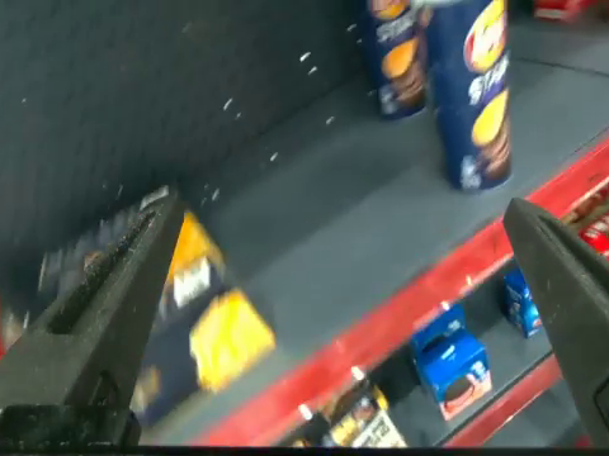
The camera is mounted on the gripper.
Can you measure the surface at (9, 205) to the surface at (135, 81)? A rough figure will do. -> 19 cm.
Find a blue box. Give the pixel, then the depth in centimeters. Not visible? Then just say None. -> (182, 332), 32 cm
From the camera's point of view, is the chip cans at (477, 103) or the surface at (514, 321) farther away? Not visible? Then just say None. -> The surface at (514, 321).
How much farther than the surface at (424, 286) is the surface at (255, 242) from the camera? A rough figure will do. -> 11 cm.
